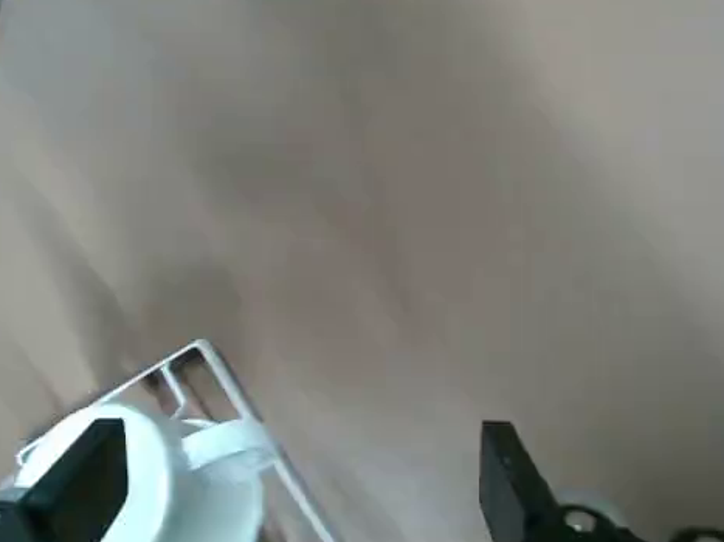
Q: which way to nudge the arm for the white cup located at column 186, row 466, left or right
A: Left.
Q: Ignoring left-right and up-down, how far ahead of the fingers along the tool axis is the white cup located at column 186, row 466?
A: About 5.1 centimeters.
